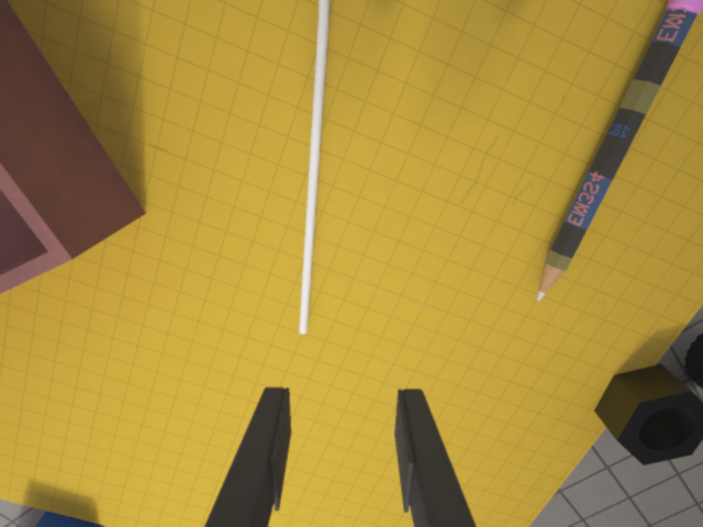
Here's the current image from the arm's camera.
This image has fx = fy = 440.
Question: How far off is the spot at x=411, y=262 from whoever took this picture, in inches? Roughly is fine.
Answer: It's roughly 6 inches from the lens.

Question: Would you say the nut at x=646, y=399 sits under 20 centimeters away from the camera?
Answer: yes

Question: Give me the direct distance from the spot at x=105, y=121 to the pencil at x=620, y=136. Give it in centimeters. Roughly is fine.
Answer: About 16 centimeters, straight-line.

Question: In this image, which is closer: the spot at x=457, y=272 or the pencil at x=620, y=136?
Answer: The pencil at x=620, y=136 is the nearer one.

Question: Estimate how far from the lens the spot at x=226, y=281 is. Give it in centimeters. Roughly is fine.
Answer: Approximately 16 centimeters.

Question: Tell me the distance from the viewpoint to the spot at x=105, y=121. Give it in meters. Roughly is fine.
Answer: 0.14 meters or so.

